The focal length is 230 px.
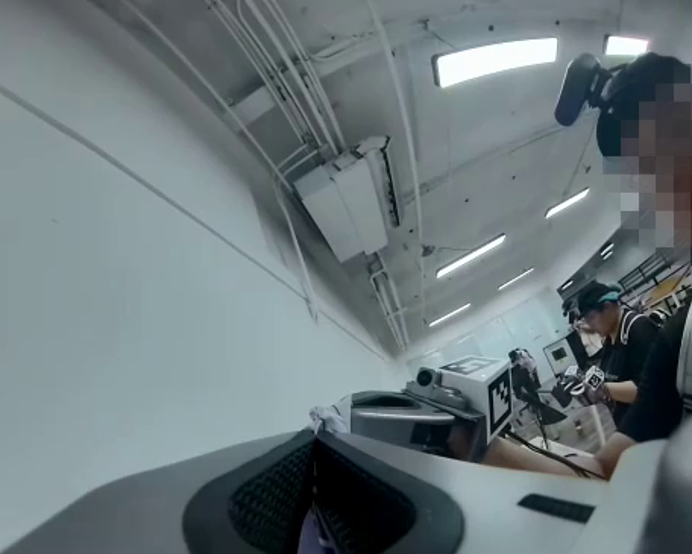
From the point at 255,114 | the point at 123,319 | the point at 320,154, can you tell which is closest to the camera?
the point at 123,319

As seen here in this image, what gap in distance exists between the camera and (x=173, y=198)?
505mm

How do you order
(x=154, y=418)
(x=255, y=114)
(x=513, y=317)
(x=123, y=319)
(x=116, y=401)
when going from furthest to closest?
1. (x=513, y=317)
2. (x=255, y=114)
3. (x=123, y=319)
4. (x=154, y=418)
5. (x=116, y=401)

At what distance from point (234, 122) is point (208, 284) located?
117.8 cm

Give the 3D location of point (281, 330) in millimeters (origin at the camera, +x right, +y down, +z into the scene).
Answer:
(-214, 175, 723)

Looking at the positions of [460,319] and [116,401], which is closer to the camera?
[116,401]

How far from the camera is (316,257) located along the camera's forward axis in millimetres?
2363

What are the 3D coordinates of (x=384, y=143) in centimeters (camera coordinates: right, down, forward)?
(28.1, -92.4, 152.6)

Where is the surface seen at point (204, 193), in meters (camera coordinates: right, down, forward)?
(-0.467, -0.302, 0.680)

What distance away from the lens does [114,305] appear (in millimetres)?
232

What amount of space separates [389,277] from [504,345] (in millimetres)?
4636

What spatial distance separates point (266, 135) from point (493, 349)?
6.37 m

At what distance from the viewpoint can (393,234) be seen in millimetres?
3338

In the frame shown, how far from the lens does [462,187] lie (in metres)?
2.89

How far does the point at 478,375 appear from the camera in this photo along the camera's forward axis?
0.20 m

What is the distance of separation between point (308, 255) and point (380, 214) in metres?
0.69

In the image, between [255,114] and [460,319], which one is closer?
[255,114]

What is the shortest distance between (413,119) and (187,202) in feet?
7.06

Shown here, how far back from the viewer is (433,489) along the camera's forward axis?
0.05 m

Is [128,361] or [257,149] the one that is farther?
[257,149]

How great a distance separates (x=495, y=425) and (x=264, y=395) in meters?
0.46

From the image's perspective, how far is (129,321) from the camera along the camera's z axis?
24.6 cm

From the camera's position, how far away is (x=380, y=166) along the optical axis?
5.334ft
